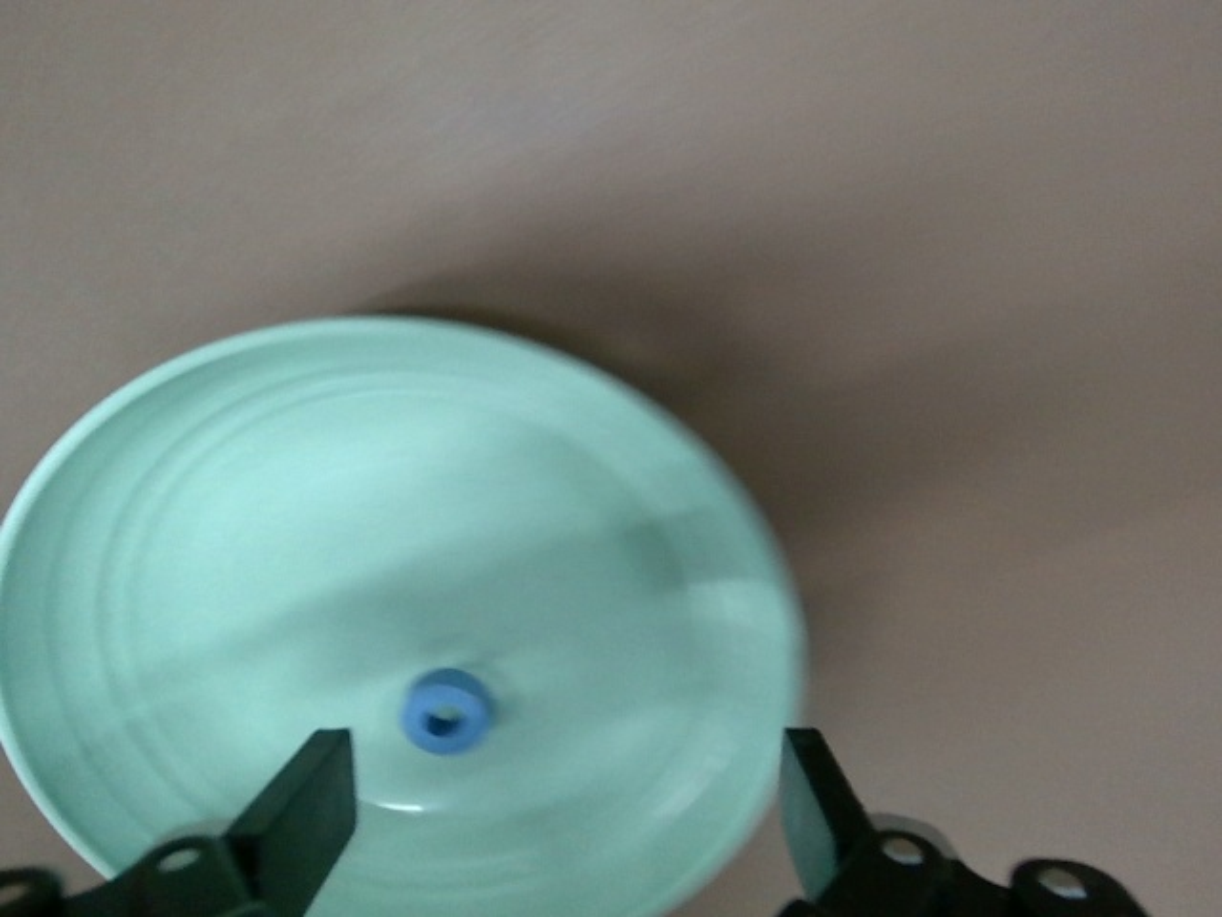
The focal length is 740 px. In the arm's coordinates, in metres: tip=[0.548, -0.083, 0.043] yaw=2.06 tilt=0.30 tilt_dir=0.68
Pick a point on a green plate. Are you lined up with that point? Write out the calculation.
Green plate: pixel (316, 514)
Where the gripper would land: (569, 636)
Gap right in the picture ≈ -0.063 m
Gap up in the picture ≈ 0.039 m
Picture right, in the arm's axes = (cos(yaw), sin(yaw)) = (cos(2.06), sin(2.06)) = (-0.470, 0.883)
Picture up, in the arm's axes = (-sin(yaw), cos(yaw)) = (-0.883, -0.470)
Move = gap right × picture right + gap up × picture up = -0.063 × (-0.470, 0.883) + 0.039 × (-0.883, -0.470) = (-0.005, -0.074) m
Target = tip + move = (0.548, -0.083) + (-0.005, -0.074) = (0.543, -0.157) m
Length of the move = √((-0.005)² + (-0.074)²) = 0.074 m
Lined up (within 0.02 m)? 0.074 ≥ 0.02, so no
